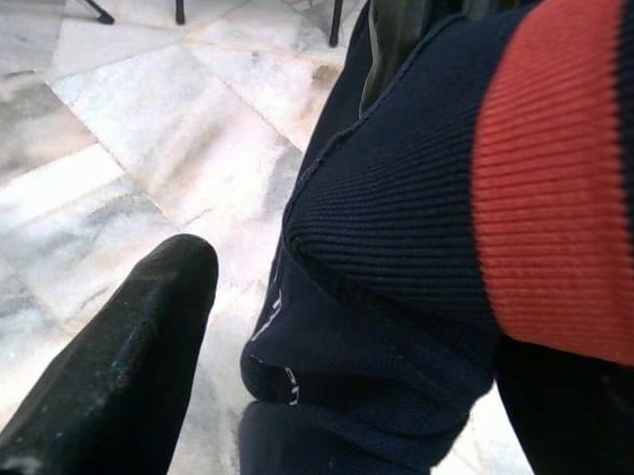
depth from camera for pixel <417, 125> approx. 0.070 metres
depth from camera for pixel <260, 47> approx. 1.064 metres
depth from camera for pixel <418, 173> approx. 0.065 metres
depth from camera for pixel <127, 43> approx. 1.037 metres
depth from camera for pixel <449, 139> approx. 0.063 metres
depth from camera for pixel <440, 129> approx. 0.065 metres
